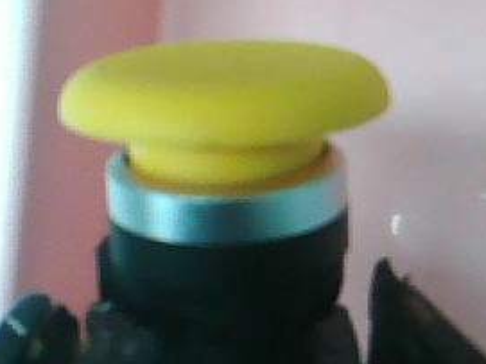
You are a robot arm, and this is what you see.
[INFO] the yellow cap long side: 3.5 cm.
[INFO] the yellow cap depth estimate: 8.8 cm.
